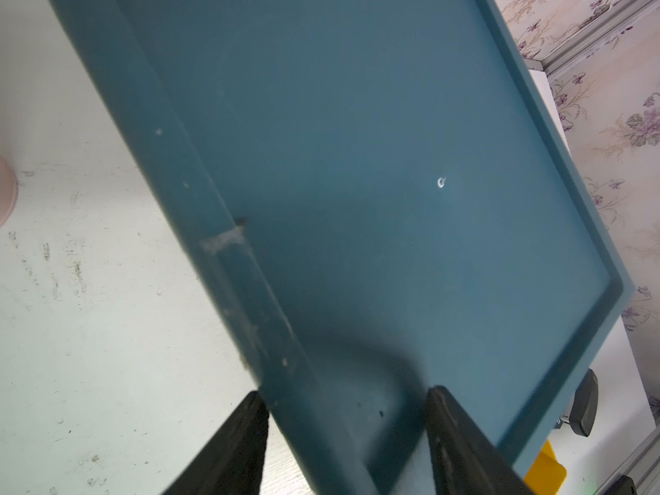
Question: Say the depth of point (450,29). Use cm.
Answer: roughly 13.7 cm

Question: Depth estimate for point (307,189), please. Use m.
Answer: roughly 0.092 m

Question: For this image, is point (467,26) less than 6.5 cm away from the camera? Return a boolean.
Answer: false

